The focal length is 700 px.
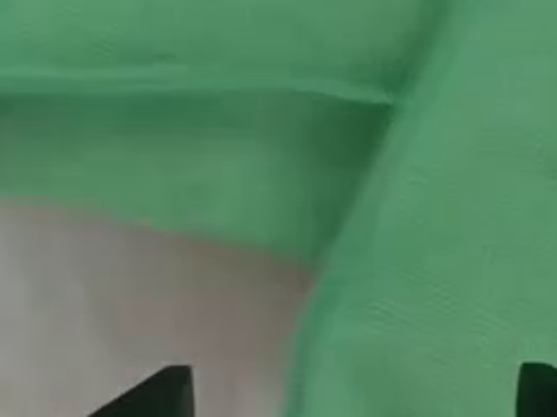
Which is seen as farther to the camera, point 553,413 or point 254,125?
point 254,125

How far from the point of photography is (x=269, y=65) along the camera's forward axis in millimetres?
152

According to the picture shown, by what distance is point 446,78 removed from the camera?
0.478ft

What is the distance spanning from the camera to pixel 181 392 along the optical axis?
9.5 centimetres

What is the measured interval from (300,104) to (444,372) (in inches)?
2.57

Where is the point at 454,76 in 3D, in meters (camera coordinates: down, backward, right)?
(-0.027, -0.146, 0.036)

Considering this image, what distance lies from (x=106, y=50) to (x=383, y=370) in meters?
0.09

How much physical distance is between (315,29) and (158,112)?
0.124 feet

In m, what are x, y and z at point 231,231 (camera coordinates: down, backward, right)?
(0.005, -0.155, -0.010)

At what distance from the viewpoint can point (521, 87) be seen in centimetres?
14.6

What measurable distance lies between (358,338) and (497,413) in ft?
0.12

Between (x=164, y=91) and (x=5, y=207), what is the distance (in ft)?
0.15

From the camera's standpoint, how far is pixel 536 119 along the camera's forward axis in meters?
0.15

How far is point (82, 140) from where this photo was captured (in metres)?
0.15

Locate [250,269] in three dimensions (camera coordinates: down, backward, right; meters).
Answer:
(0.014, -0.161, -0.006)

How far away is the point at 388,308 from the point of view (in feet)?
0.48

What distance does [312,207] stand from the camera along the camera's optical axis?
155 millimetres

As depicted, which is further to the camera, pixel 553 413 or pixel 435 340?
pixel 435 340

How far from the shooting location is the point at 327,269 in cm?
14.6

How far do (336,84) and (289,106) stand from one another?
11mm
